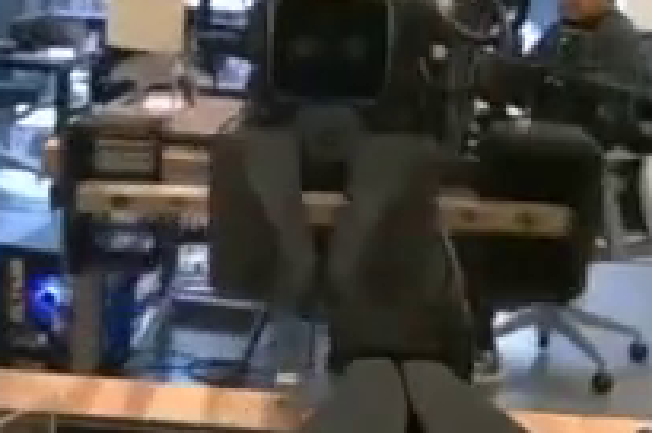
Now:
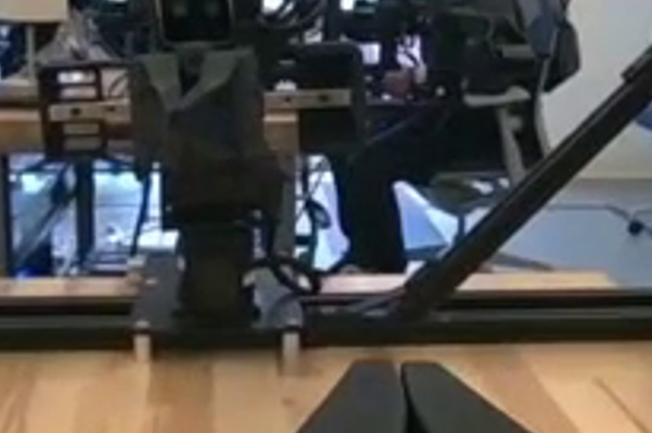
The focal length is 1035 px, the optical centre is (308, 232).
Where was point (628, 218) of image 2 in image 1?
out of view
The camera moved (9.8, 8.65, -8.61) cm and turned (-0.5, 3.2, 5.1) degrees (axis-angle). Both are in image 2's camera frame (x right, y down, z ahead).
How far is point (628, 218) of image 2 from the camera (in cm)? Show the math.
Match in image 1: out of view, so can't triangulate
Depth: about 419.6 cm
